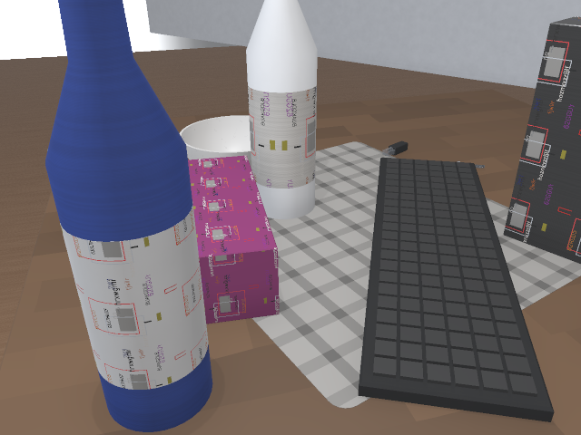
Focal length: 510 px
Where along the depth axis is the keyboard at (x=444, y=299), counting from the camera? 44.6 cm
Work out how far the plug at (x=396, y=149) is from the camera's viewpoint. 77.2 cm
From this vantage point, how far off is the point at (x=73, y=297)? 47.6 cm
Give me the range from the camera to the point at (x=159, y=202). 27.5 cm
